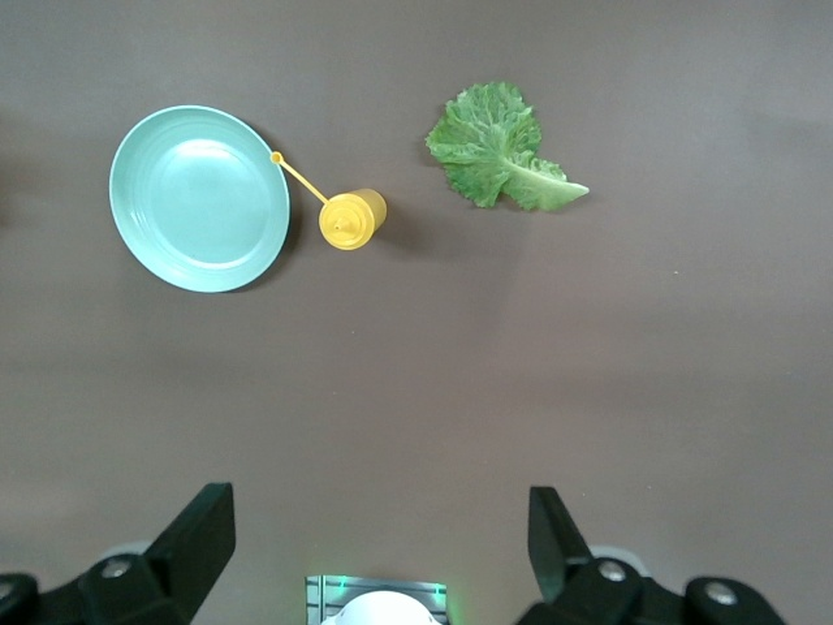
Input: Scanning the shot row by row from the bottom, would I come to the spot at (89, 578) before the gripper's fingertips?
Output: yes
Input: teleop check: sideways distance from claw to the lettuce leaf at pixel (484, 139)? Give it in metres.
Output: right: 0.08 metres
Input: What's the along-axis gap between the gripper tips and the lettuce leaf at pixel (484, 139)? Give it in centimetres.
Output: about 39 centimetres
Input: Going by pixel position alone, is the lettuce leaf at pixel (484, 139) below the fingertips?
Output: no
